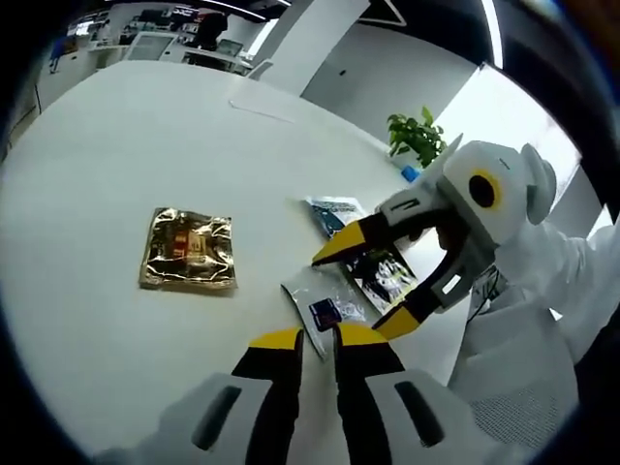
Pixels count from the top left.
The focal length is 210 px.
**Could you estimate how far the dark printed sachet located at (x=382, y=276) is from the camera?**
8 in.

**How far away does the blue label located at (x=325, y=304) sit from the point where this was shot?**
6 in.

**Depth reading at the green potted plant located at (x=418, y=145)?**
33 in.

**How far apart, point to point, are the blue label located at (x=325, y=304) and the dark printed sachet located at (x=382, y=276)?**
4 in.

